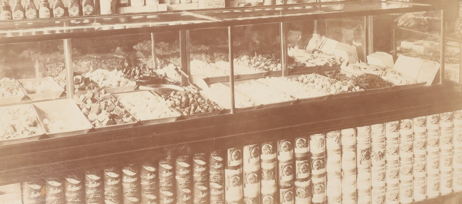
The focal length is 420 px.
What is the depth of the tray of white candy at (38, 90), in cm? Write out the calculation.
Edge pixels: (17, 80), (64, 90)
True size ≈ 27.4 cm
Size in pixels = sqrt((64 - 17)^2 + (90 - 80)^2) = 48 px
Depth = focal length * true size / size in pixels = 420 * 27.4 / 48 = 239.8 cm
